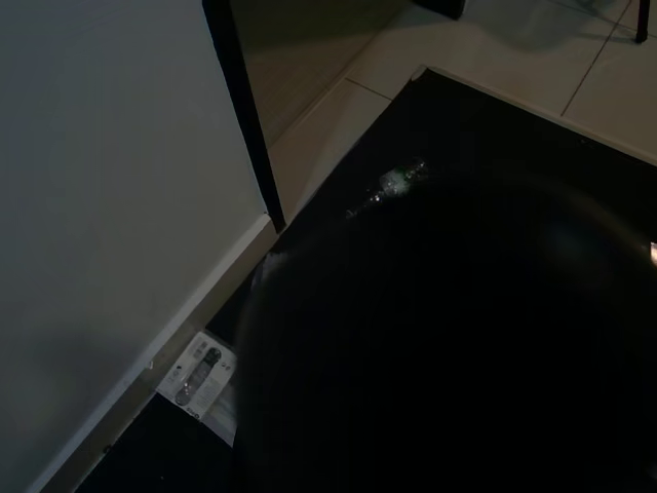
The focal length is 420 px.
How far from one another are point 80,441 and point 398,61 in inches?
37.49

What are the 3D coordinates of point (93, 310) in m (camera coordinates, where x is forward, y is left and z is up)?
(0.467, 0.261, -0.070)

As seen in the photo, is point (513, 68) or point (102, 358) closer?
point (102, 358)

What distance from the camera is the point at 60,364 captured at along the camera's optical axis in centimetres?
46.7

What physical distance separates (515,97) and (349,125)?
37.4cm

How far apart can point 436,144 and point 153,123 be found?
61.1 centimetres

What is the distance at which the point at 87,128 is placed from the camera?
341mm

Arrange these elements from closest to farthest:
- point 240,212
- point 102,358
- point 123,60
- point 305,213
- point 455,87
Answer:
point 123,60
point 102,358
point 240,212
point 305,213
point 455,87

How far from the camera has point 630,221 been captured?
763 millimetres

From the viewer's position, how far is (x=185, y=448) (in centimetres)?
62.8

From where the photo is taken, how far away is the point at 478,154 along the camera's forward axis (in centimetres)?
84.2

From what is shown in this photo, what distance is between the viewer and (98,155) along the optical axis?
36.3 centimetres

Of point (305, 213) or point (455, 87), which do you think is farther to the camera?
point (455, 87)

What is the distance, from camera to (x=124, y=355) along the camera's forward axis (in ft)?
1.88

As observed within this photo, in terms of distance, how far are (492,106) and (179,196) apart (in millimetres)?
713

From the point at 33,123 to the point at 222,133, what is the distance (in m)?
0.21

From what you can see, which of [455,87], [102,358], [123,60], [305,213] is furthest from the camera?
[455,87]

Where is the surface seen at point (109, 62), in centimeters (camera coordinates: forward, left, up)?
(32.5, 17.0, 14.5)

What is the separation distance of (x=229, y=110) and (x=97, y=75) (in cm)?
17.0

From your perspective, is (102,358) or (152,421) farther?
(152,421)

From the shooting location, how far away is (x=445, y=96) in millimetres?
913

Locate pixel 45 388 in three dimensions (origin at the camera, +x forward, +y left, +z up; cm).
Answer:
(47.1, 31.6, -15.7)

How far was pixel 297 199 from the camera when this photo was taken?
0.81 m
